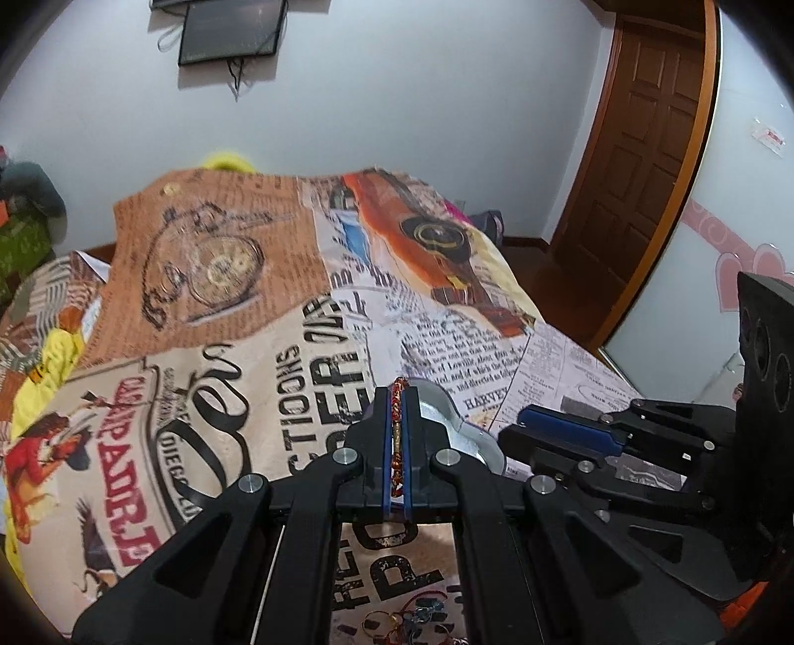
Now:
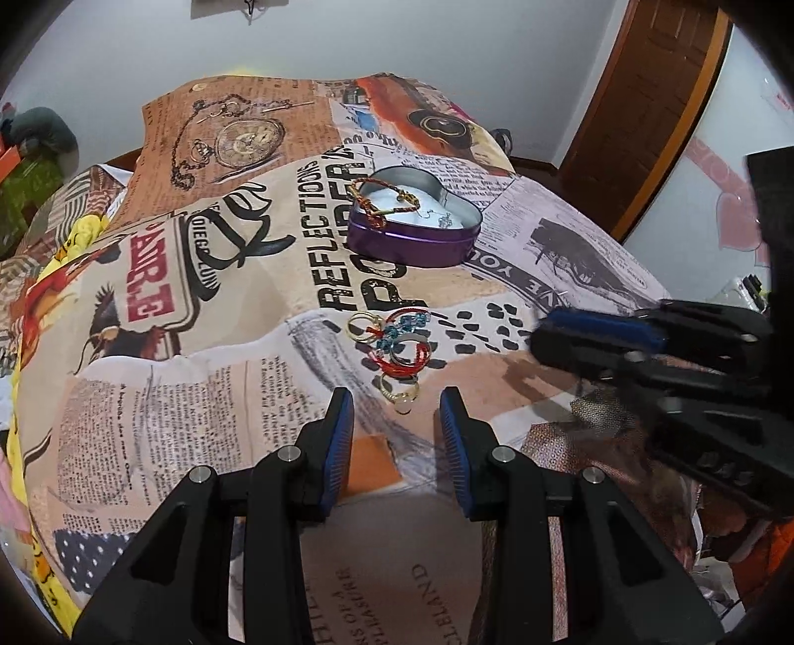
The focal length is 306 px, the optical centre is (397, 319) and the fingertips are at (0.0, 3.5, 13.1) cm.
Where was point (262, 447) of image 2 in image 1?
out of view
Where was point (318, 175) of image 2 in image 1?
[302, 382]
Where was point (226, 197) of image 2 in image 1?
[194, 393]
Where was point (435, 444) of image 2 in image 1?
out of view
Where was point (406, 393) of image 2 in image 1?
out of view
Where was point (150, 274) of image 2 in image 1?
[129, 512]
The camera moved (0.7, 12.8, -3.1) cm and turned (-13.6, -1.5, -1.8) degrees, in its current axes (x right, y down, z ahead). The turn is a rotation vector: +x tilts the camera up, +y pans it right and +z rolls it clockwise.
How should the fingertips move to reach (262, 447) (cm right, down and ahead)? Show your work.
In image 1: out of view, so can't triangulate
Depth ≈ 11.3 cm
Right of the camera ≈ -5.8 cm
Down from the camera ≈ 5.4 cm
From the fingertips = (right, down, depth) - fingertips = (-5.8, 5.4, 11.3) - (0.0, 3.5, 13.1) = (-5.8, 1.9, -1.8) cm
Between the fingers? no
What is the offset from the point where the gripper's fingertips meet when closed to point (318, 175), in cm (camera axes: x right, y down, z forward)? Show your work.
In image 1: (302, 382)
Lens distortion: too large to triangulate
Depth ≈ 26.1 cm
Right of the camera ≈ -7.5 cm
Down from the camera ≈ -13.7 cm
From the fingertips = (right, down, depth) - fingertips = (-7.5, -13.7, 26.1) - (0.0, 3.5, 13.1) = (-7.5, -17.2, 13.0) cm
Between the fingers? no
